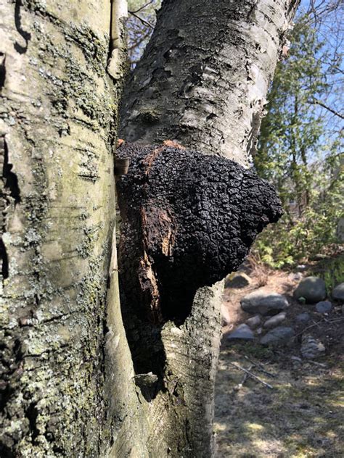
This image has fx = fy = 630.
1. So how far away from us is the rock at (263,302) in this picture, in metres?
About 4.563 m from the camera.
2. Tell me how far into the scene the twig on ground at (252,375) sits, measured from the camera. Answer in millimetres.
Roughly 3860 mm.
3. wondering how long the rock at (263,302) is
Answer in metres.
Probably 0.341 m.
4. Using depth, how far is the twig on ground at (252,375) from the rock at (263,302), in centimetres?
About 81.1 cm apart.
